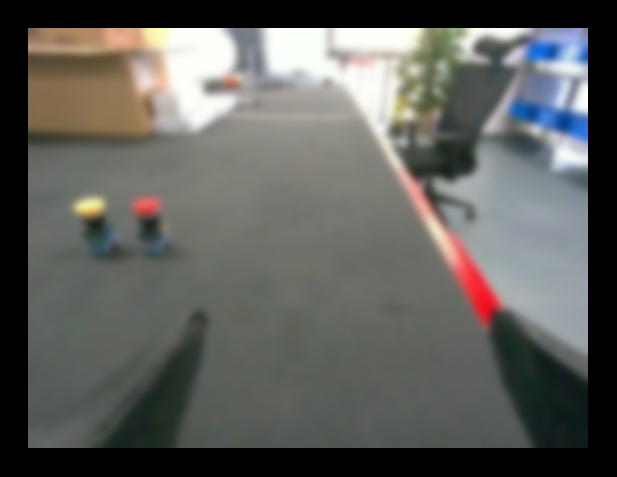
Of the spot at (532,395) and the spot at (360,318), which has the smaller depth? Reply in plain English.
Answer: Of the two, the spot at (532,395) and the spot at (360,318), the one nearest the camera is the spot at (532,395).
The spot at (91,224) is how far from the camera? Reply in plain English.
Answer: The spot at (91,224) is at a depth of 19.7 inches.
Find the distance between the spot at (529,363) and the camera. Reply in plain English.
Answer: The estimated depth of the spot at (529,363) from the camera is 3.2 inches.
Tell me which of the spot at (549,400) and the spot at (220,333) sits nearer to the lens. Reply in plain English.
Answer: Depth-wise, of the spot at (549,400) and the spot at (220,333), the nearer is the spot at (549,400).
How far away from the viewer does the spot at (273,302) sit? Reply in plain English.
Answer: The distance between the lens and the spot at (273,302) is 17.2 inches.
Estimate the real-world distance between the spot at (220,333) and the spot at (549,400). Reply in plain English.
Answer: The real-world distance between the spot at (220,333) and the spot at (549,400) is approximately 13.9 inches.
